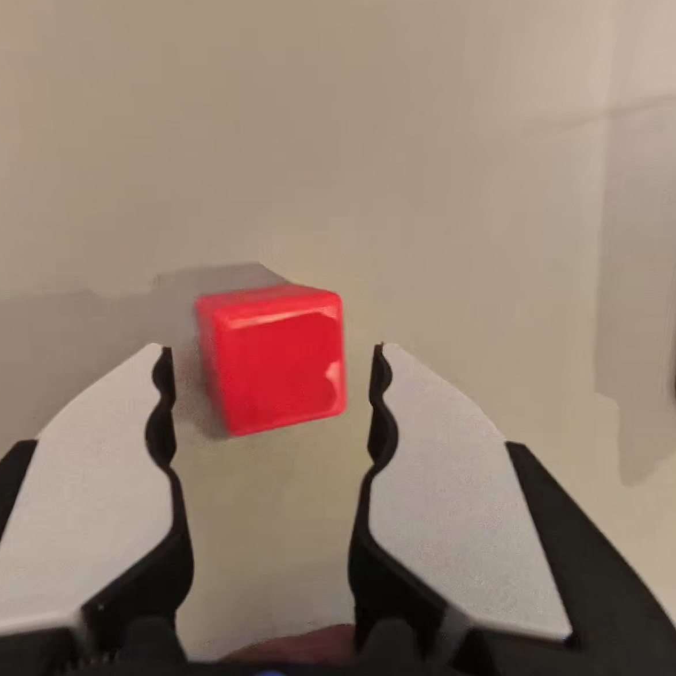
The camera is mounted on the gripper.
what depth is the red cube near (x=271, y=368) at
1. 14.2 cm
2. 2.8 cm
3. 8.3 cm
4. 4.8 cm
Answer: 1
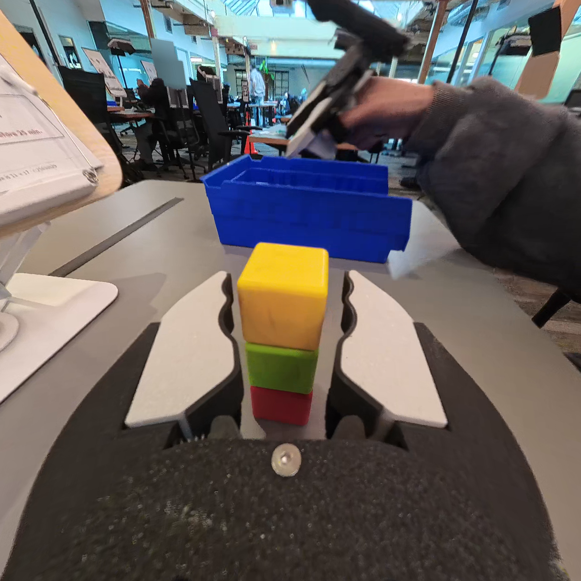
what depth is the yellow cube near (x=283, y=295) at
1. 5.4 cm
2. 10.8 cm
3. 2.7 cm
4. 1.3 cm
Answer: 2
